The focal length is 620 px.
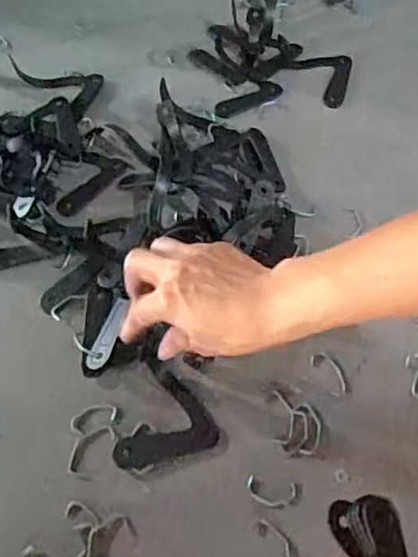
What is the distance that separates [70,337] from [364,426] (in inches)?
9.42

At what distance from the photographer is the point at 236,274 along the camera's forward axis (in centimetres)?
40.7

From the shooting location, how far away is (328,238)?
548 millimetres

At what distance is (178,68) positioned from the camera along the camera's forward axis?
63.8 cm

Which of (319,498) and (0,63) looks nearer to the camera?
(319,498)

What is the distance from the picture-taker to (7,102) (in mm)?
636

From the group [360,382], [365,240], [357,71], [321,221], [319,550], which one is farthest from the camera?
[357,71]

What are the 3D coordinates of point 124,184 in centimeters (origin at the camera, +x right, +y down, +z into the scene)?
(-7.8, -9.0, 57.9)

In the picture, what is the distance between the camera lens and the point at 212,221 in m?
0.54

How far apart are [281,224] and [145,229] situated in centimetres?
12.0

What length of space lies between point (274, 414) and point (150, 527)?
0.375 ft

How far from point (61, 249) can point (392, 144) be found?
329 mm

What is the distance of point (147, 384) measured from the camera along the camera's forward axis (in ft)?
1.65

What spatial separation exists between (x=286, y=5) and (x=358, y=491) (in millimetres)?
512

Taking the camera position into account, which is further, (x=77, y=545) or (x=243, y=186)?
(x=243, y=186)

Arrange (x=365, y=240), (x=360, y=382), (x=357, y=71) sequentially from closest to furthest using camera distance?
(x=365, y=240) → (x=360, y=382) → (x=357, y=71)

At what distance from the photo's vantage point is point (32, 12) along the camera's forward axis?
675 mm

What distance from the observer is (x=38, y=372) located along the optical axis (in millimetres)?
519

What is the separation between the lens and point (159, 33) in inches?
25.84

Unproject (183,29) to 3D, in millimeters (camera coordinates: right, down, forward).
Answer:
(-29, -279, 664)

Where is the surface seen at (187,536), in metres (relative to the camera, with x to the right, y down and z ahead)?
(-0.013, 0.171, 0.465)

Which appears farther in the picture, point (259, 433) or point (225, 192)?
point (225, 192)

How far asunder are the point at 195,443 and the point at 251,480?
0.05 meters
